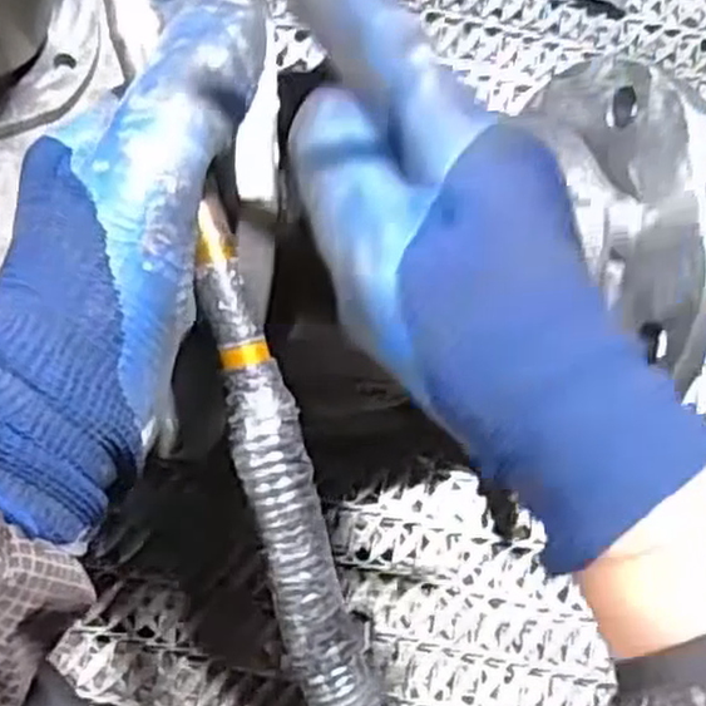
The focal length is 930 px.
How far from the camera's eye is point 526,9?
1.885 ft

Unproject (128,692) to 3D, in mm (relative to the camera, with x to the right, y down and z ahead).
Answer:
(-113, 171, 444)

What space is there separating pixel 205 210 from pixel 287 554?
102 mm

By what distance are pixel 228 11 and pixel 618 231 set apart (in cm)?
19.4

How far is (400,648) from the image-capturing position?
47.1 centimetres

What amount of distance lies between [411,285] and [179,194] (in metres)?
0.061

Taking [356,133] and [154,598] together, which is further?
[154,598]

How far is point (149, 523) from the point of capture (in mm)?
472

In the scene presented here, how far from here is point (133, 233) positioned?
22.5 cm

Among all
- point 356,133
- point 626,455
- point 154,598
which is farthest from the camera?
point 154,598

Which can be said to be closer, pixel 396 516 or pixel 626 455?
pixel 626 455

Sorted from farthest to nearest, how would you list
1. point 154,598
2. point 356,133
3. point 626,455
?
point 154,598 > point 356,133 > point 626,455

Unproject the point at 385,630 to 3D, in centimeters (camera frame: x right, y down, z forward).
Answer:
(1.7, 14.6, 47.3)

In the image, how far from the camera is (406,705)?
463 millimetres

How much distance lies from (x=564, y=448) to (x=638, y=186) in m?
0.196

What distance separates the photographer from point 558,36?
1.881 feet

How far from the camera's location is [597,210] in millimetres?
375

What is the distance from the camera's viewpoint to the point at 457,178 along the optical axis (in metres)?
0.238

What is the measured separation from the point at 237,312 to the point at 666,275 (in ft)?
0.617

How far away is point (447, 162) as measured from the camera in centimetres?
24.0

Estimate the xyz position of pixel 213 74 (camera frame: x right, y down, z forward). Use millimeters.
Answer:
(-36, -70, 247)

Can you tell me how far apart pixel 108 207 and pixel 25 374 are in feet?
0.146
